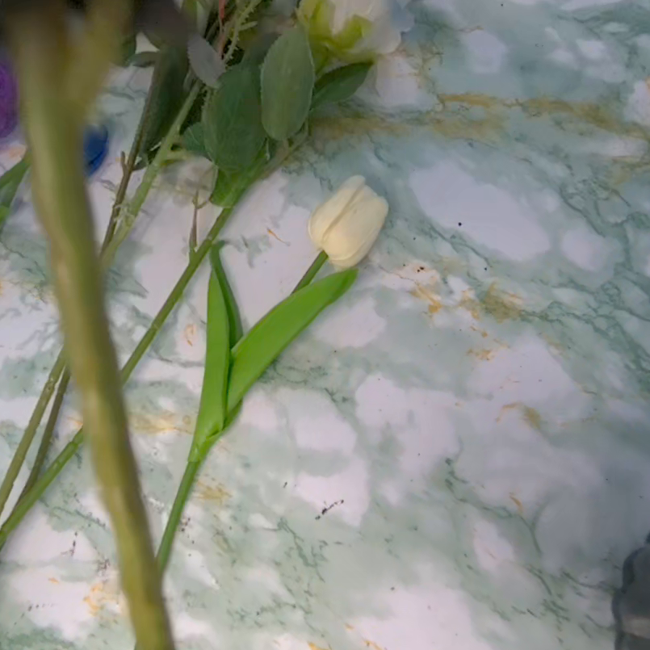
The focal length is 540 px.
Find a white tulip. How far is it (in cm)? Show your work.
Location: (346, 222)
Endpoints: (322, 250), (378, 194)
Size in the image = sqrt((378 - 322)^2 + (250 - 194)^2) = 79 px
Physical size ≈ 4.1 cm
Distance = focal length * physical size / size in the image = 540 * 4.1 / 79 = 28.0 cm
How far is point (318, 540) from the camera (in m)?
0.266
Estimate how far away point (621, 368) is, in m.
0.286
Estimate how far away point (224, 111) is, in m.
0.296
